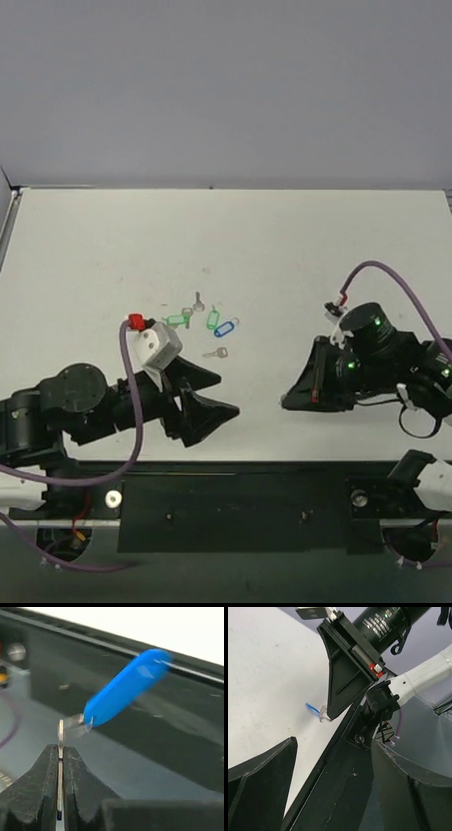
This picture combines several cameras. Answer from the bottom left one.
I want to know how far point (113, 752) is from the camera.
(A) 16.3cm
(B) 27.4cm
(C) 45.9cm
(C)
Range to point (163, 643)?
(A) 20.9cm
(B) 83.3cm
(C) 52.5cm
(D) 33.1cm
(D)
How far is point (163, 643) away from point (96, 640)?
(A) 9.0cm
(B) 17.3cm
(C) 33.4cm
(A)
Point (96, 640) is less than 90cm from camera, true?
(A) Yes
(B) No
(A)
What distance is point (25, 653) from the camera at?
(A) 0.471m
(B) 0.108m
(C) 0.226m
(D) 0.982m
(A)
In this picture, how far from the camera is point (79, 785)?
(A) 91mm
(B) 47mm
(A)
